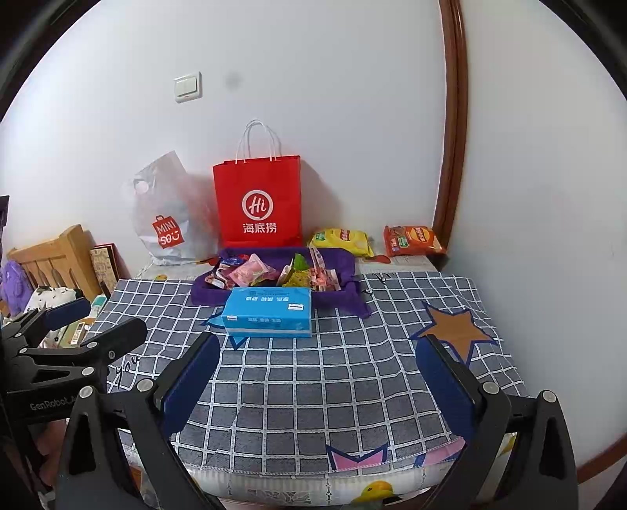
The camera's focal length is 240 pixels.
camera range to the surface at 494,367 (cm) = 32.4
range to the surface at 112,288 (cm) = 76.7
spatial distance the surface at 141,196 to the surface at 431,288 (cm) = 78.7
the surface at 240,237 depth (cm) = 65.4
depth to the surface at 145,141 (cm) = 54.9
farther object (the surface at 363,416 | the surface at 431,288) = surface at 431,288
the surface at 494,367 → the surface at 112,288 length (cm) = 129.6
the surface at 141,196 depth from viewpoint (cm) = 49.9
